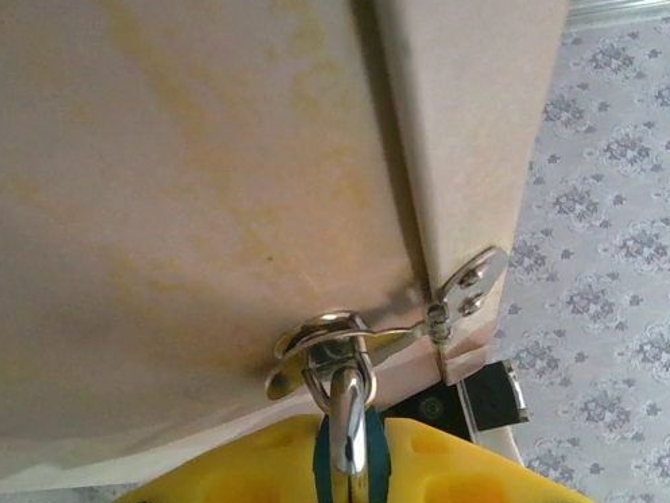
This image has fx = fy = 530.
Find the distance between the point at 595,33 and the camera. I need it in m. about 0.642 m
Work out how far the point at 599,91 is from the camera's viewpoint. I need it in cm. about 62.8 cm
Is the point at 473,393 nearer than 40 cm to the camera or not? yep
